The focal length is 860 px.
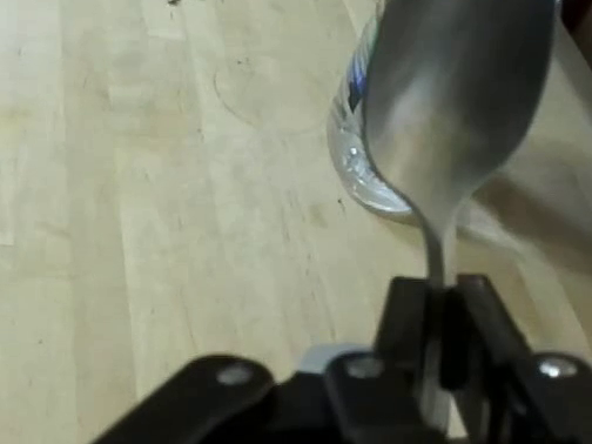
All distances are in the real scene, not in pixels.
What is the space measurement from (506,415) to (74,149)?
0.318m

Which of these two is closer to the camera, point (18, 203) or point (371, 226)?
point (18, 203)

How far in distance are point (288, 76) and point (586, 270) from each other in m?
0.198

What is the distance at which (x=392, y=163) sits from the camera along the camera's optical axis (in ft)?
0.486

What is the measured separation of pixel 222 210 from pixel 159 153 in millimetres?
45

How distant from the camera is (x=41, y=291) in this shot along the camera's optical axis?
0.351m

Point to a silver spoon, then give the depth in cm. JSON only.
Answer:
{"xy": [466, 39], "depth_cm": 14.5}

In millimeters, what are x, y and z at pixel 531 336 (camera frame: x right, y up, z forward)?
(116, -57, 429)

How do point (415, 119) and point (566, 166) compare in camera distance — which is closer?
point (415, 119)

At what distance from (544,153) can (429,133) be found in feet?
1.337

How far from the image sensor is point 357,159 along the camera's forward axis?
0.455 meters

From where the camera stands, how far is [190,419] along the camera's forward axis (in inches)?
4.38

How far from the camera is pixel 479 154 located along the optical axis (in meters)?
0.149

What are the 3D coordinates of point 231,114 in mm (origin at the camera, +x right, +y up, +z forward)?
(-35, 58, 463)

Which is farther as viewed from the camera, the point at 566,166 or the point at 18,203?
the point at 566,166

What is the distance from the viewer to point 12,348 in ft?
1.083

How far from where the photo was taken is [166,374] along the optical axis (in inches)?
13.58

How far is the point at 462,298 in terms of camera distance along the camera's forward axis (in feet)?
0.511
